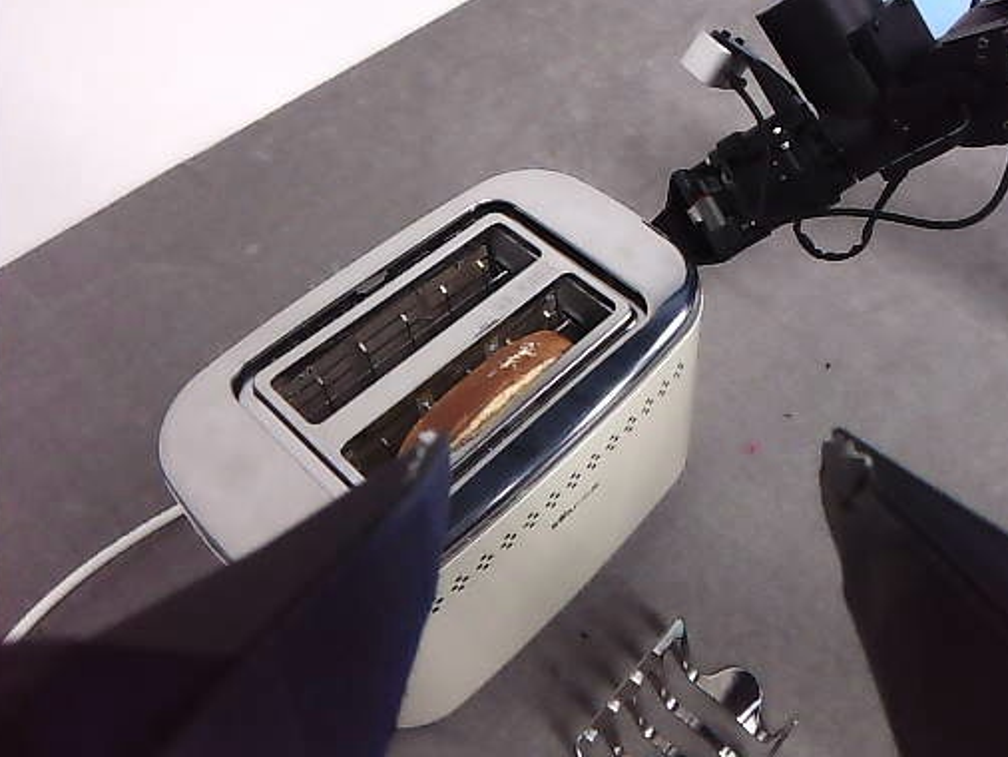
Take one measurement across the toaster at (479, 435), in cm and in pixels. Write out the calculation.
True span ≈ 21.7 cm
Endpoints: (327, 278), (603, 563)
Span in pixels = sqrt((603 - 327)^2 + (563 - 278)^2) = 397 px
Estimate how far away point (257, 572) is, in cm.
9.0
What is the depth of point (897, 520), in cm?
10.2
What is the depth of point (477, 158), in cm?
78.3
